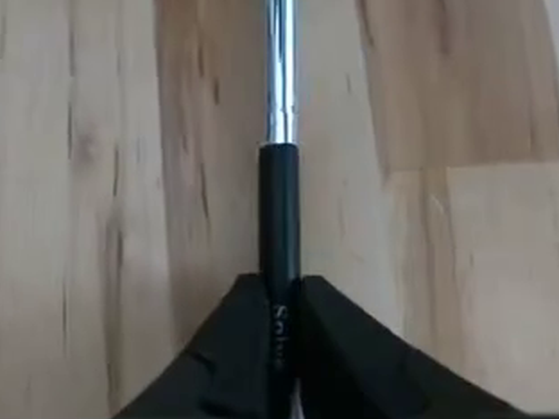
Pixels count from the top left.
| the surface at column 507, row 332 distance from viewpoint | 93 mm |
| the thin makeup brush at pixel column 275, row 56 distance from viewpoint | 90 mm |
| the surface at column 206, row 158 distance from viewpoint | 89 mm |
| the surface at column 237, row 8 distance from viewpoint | 93 mm |
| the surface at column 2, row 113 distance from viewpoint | 85 mm |
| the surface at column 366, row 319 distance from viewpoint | 87 mm |
